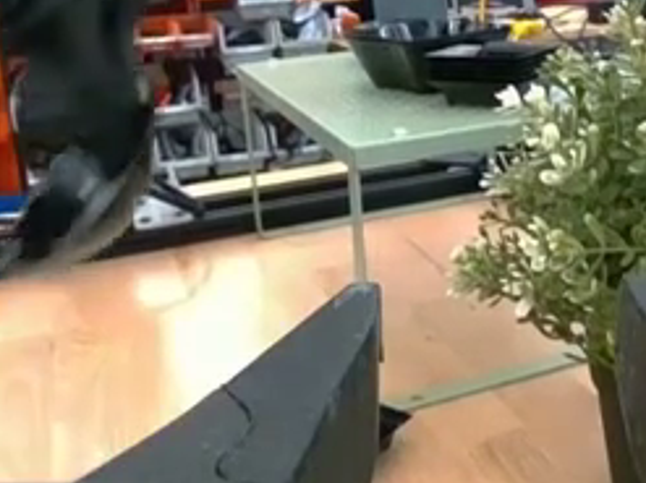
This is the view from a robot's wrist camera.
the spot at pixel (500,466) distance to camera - 16.5 in
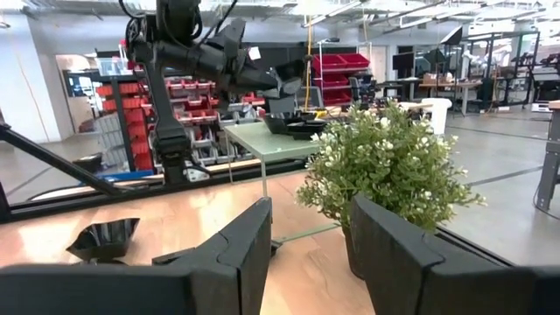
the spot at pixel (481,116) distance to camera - 192.3 in
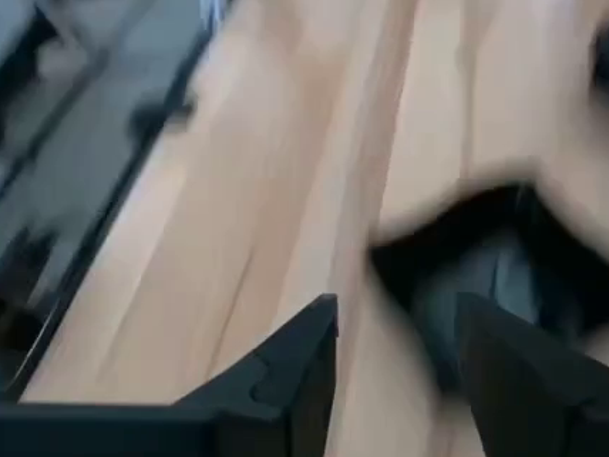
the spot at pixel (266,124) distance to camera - 13.2 in
